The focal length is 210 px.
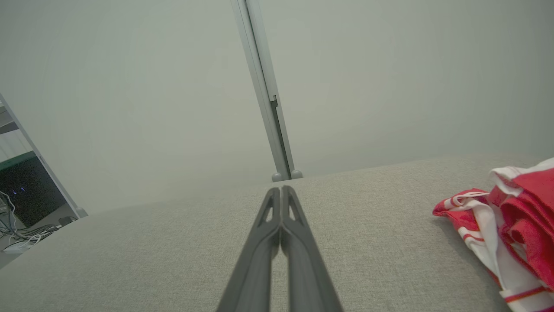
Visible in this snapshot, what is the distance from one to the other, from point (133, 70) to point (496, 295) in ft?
3.029

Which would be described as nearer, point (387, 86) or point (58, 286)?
point (58, 286)

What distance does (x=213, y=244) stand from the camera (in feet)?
0.953

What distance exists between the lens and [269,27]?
0.580m

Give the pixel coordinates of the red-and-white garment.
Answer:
(506, 229)

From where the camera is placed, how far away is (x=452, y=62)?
55.7 cm

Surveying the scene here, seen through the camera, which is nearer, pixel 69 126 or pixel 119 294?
pixel 119 294

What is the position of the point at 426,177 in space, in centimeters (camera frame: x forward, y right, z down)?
(32.9, 23.3, 0.5)

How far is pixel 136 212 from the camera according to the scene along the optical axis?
475mm

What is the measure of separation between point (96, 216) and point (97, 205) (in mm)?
589

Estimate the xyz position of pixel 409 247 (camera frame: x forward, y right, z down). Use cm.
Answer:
(21.5, 13.5, 7.4)

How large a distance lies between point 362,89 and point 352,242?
528 mm

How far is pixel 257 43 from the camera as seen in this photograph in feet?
1.990

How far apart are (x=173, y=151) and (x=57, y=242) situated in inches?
17.35

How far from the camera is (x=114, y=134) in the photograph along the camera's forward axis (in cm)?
79.4

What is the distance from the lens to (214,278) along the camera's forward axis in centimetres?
23.7

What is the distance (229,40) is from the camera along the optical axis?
608 millimetres

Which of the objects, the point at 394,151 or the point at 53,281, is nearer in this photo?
the point at 53,281
